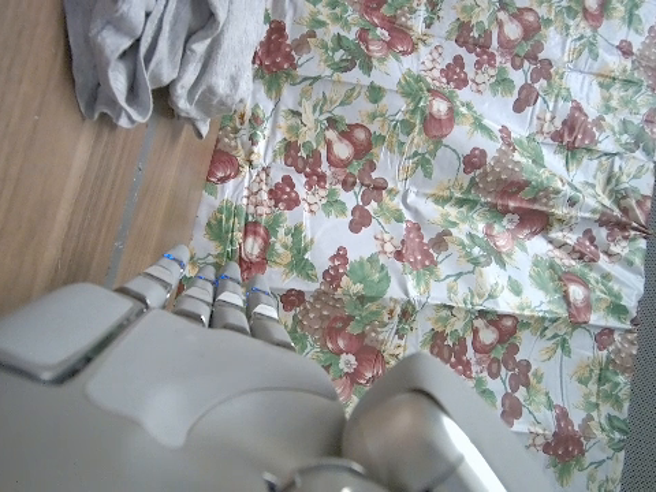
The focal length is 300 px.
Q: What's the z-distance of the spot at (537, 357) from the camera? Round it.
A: 64cm
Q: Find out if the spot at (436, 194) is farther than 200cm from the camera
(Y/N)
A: N
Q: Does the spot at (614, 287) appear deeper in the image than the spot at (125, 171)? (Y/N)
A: Y
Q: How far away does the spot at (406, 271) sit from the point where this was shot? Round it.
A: 57cm
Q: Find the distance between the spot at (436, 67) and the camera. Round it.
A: 64cm
